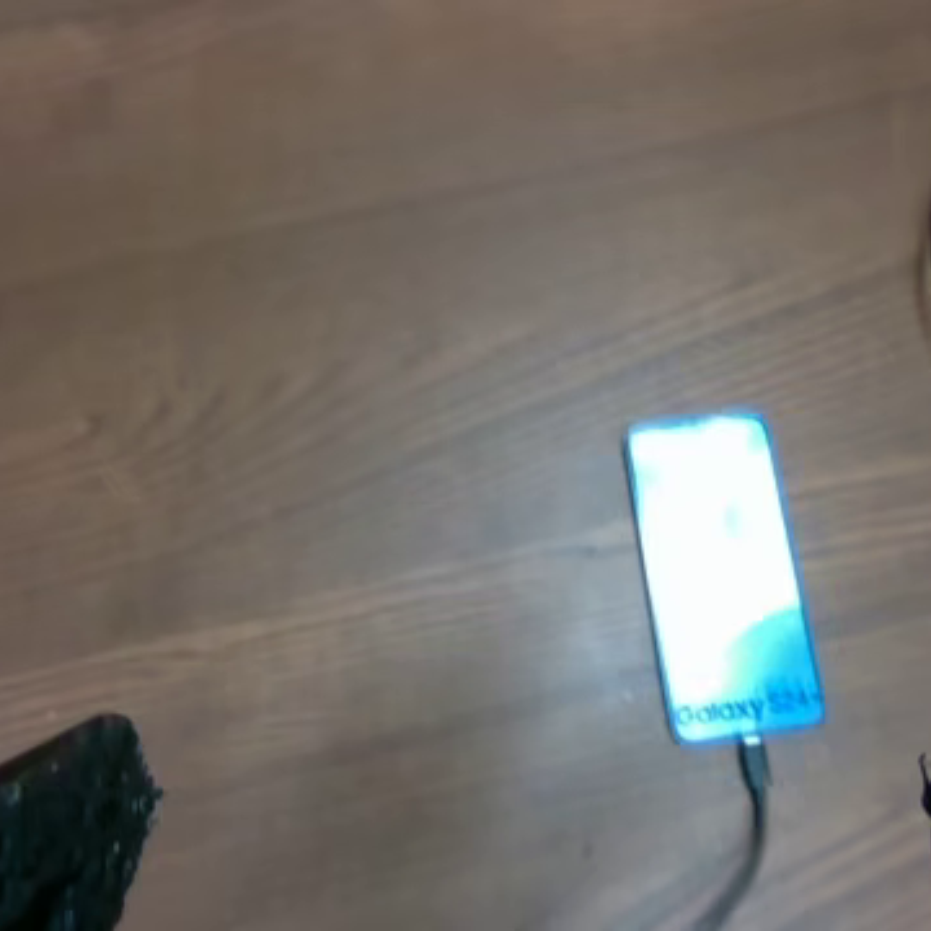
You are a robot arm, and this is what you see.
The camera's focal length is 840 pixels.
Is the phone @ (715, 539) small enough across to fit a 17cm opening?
yes
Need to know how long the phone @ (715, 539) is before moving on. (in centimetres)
15.9cm
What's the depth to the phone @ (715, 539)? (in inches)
16.6in
